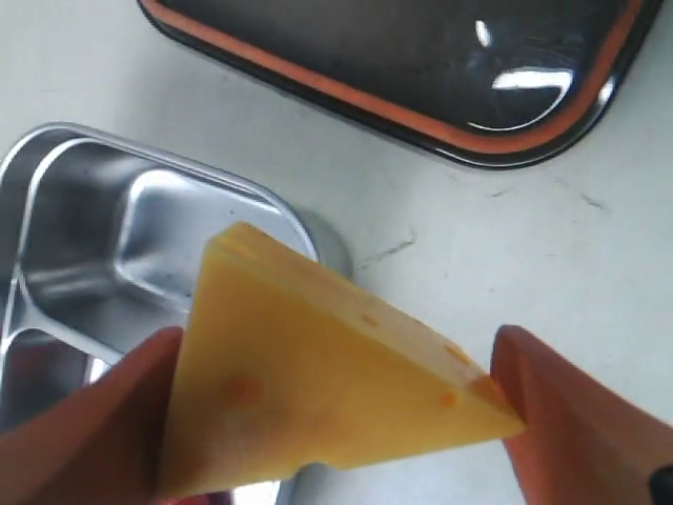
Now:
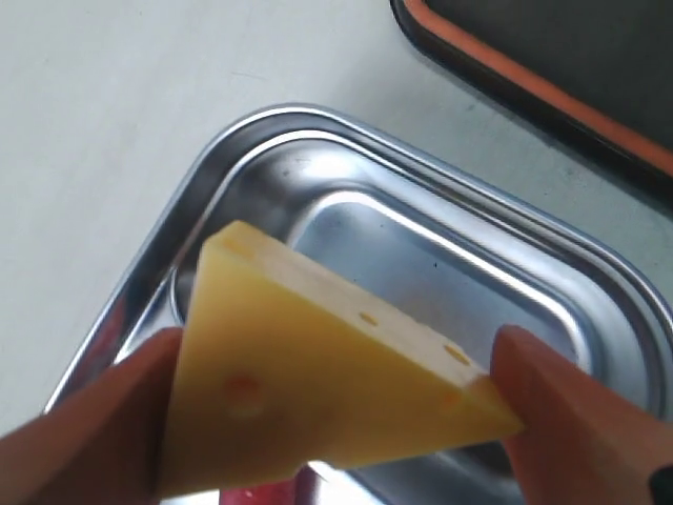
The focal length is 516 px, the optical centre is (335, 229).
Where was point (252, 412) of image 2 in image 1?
moved
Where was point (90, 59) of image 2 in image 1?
out of view
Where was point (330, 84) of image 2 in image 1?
[123, 82]
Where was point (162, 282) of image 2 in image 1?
[13, 281]
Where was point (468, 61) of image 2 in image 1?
[205, 44]
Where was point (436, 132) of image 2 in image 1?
[207, 104]
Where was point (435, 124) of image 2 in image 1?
[205, 98]
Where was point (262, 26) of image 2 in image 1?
[60, 45]
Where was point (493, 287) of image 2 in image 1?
[270, 217]
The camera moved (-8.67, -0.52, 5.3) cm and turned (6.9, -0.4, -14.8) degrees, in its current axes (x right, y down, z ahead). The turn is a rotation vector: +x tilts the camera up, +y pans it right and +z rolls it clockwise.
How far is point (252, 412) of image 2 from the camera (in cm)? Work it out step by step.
In image 1: it moved, so can't triangulate
Estimated depth ~ 8.7 cm
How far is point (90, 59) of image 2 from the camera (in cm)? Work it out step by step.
In image 1: out of view, so can't triangulate
Estimated depth ~ 27.8 cm
